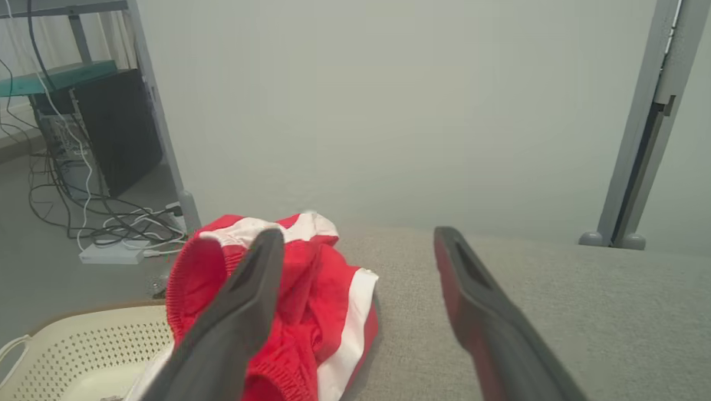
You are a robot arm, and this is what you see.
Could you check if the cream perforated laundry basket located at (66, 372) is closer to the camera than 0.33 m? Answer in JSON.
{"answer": false}
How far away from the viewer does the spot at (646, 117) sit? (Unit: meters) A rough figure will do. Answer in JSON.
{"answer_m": 0.61}
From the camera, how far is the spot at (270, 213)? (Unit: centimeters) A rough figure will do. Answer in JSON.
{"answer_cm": 94}
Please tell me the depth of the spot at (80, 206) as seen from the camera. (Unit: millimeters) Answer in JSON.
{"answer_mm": 1549}
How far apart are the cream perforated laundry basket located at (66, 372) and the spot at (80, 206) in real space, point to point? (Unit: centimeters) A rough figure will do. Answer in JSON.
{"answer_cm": 104}
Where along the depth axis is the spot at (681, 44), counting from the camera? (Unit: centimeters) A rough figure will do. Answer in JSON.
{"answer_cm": 56}
